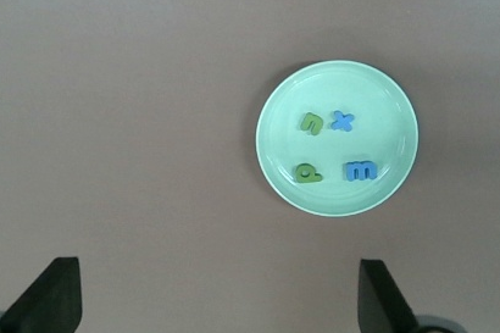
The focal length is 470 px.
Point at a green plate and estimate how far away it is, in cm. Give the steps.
Position in the image: (338, 127)
Edges: (256, 139), (417, 139)
Size in pixels = 417 - 256 = 161 px
Real size ≈ 20.0 cm
Distance = focal length × real size / size in pixels = 470 × 20.0 / 161 = 58.4 cm
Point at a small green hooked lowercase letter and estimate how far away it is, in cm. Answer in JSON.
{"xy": [311, 123], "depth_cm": 60.5}
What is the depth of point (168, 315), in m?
0.666
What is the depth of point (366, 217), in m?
0.633
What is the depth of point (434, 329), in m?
0.108
